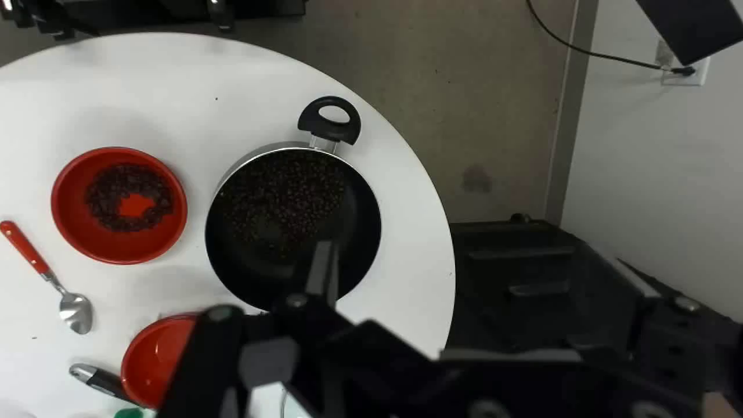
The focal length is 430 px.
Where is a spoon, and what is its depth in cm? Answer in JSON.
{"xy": [76, 309], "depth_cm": 63.1}
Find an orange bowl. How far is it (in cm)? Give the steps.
Position in the image: (107, 245)
Edge pixels: (118, 147), (118, 263)
Size in the image = 263 − 147 = 116 px
Real size ≈ 15.9 cm
Depth = focal length × real size ÷ size in the image = 430 × 15.9 ÷ 116 = 58.9 cm
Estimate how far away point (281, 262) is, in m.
0.671
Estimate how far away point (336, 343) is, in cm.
9.4
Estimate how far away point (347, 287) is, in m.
0.635
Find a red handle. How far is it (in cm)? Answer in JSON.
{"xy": [21, 245], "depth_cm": 58.8}
